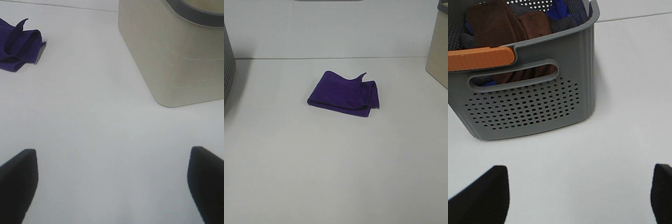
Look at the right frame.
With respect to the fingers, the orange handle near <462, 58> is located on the left.
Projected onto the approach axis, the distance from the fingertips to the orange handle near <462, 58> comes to 0.228 meters.
